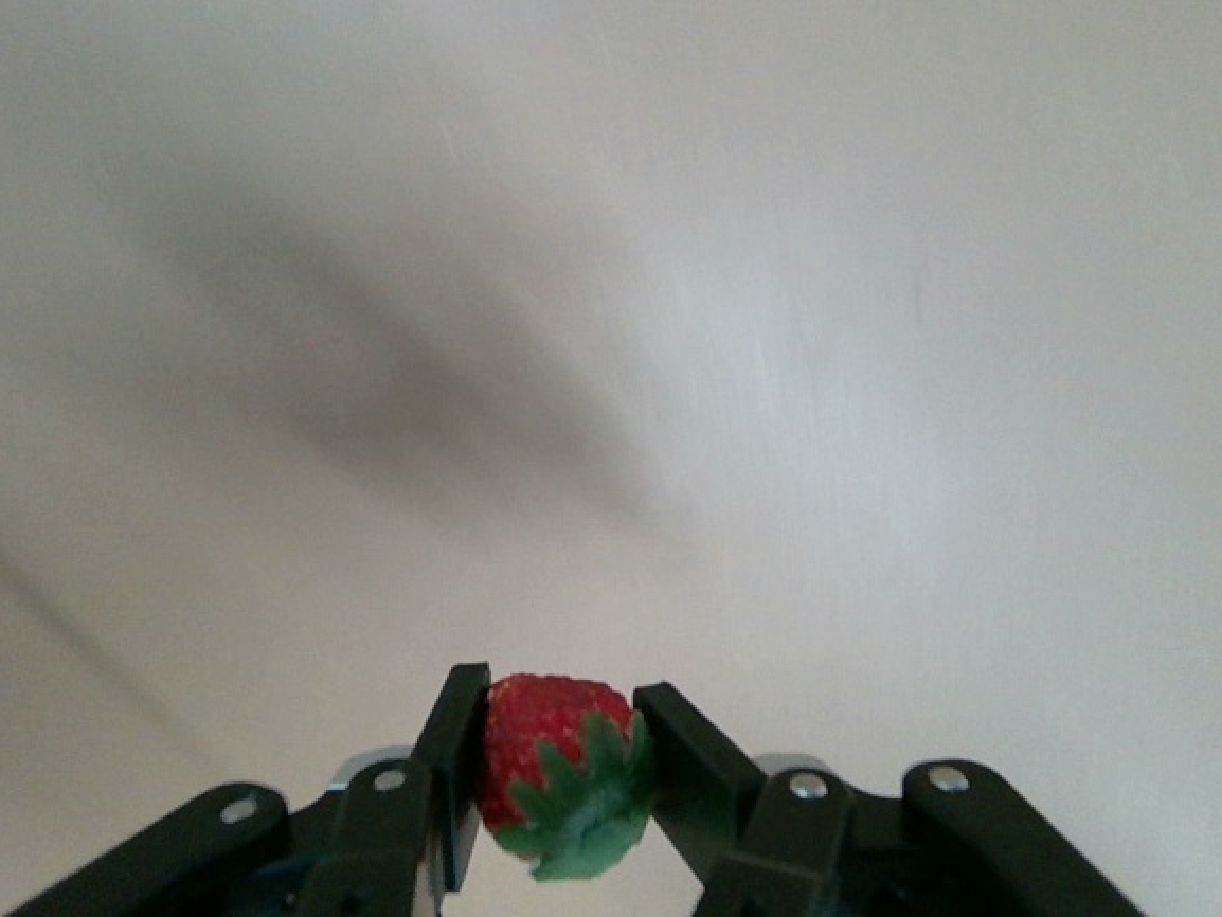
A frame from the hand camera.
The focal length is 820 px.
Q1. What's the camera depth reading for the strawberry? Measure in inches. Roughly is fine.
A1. Around 5 inches.

